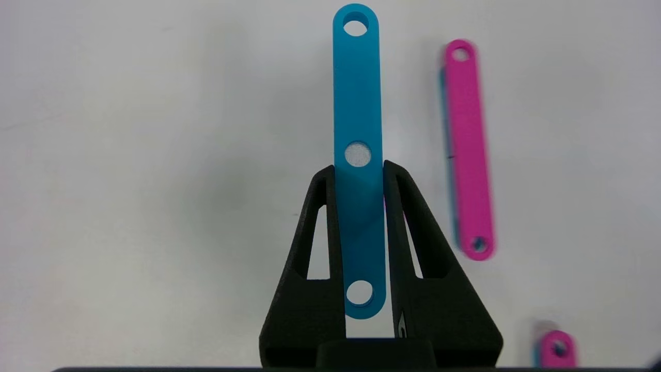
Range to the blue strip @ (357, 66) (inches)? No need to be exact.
5
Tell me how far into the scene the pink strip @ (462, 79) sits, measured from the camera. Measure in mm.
199
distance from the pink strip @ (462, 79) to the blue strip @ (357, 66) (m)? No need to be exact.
0.10
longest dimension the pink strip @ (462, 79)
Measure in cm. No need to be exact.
13
